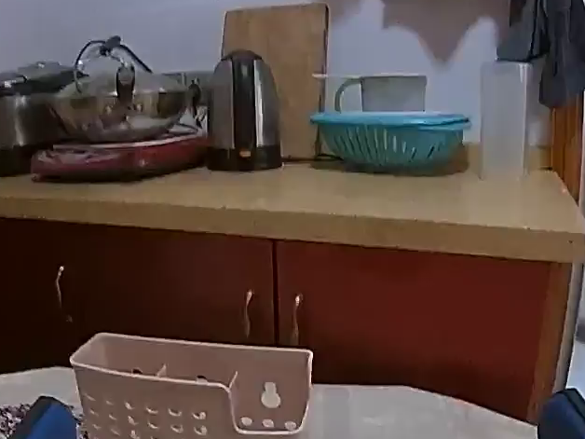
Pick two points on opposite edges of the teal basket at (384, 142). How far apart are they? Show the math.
True size ≈ 25.8 cm
Edge pixels: (322, 142), (461, 142)
Apparent size = 461 - 322 = 139 px
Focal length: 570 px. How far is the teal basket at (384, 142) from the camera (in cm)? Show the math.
Distance = focal length × true size / apparent size = 570 × 25.8 / 139 = 105.8 cm
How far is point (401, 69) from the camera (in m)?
1.199
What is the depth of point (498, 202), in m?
0.784
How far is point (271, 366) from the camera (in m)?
0.445
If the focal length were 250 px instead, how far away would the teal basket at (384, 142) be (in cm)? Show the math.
Distance = focal length × true size / apparent size = 250 × 25.8 / 139 = 46.4 cm
